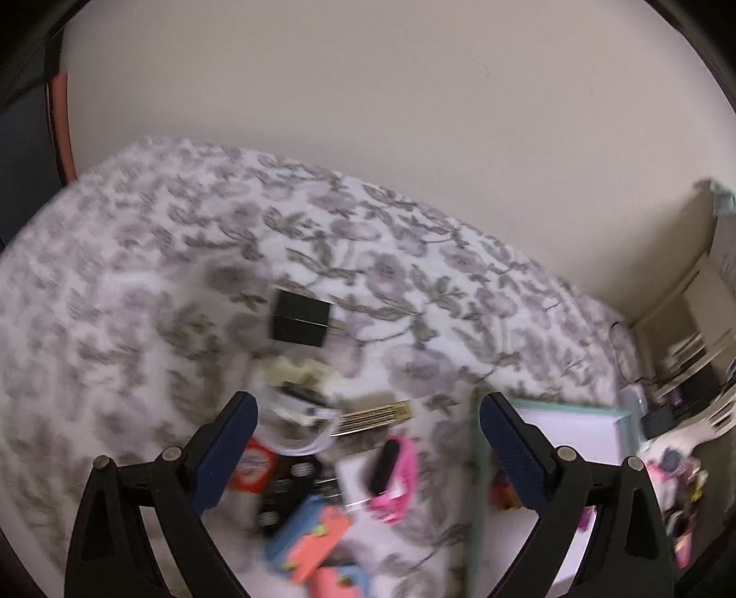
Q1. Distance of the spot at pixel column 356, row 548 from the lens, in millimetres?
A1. 162 millimetres.

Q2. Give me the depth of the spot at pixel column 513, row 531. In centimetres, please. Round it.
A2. 18 centimetres.

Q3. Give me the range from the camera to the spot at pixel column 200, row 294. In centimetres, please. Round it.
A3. 25 centimetres.

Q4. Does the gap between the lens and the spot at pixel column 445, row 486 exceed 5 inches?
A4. Yep.

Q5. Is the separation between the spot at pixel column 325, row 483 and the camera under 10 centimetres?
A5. Nope.

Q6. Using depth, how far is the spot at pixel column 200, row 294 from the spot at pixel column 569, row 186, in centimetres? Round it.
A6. 55 centimetres.

